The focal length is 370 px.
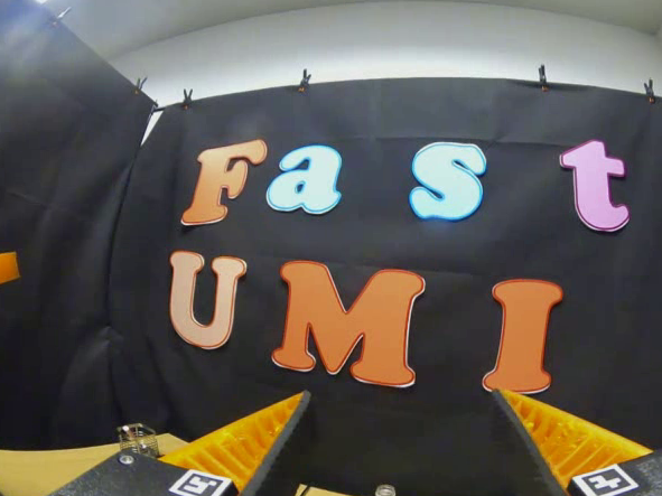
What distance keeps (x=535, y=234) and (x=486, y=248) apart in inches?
4.40

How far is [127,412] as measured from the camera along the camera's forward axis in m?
0.799

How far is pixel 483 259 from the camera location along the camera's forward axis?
691 mm

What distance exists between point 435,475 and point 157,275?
92.6 centimetres

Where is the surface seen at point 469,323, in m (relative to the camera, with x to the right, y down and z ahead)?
(0.268, 0.165, 0.670)

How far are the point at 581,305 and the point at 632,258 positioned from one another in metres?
0.175

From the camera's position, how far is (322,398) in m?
0.730

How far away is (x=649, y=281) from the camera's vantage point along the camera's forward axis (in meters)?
0.570

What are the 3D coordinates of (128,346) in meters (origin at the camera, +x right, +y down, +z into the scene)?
(-0.586, 0.298, 0.895)

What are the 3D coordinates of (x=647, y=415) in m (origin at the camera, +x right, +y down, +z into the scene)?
(0.671, 0.416, 0.496)

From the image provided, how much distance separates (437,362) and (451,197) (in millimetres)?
390

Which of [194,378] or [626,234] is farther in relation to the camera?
[194,378]

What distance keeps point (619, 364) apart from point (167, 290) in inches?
44.75

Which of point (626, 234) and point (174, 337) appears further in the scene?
point (174, 337)

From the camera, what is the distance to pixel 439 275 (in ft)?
2.333

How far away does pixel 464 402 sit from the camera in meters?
0.634

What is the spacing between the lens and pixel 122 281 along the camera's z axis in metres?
0.976

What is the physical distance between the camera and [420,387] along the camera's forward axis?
0.669 meters

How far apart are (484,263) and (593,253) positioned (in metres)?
0.242

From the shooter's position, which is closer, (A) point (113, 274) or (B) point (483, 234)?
(B) point (483, 234)

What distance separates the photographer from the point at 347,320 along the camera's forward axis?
29.52 inches
